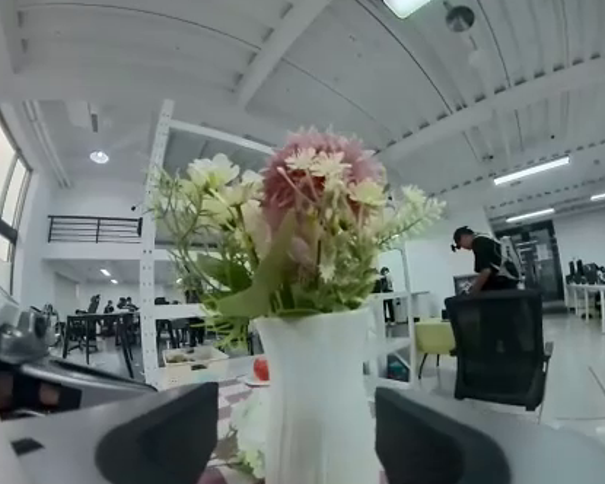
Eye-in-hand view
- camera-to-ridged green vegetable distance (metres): No ridged green vegetable in this image.
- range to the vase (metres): 0.09
